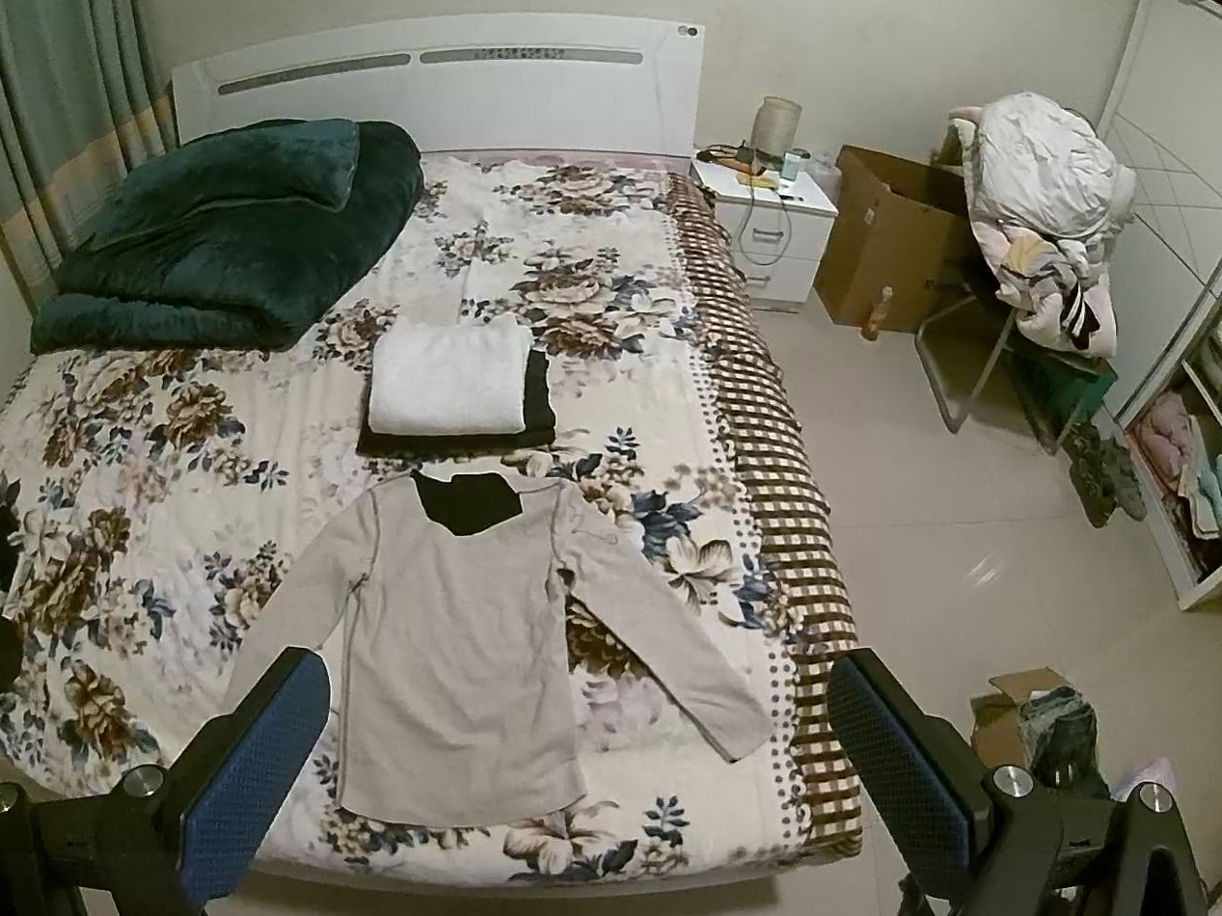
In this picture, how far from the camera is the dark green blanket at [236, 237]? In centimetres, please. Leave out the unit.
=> 97.1
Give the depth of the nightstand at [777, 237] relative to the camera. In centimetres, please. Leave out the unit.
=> 163.4
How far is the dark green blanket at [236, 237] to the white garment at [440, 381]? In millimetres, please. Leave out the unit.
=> 602
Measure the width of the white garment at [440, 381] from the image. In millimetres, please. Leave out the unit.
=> 225
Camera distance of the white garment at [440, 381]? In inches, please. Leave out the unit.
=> 32.9
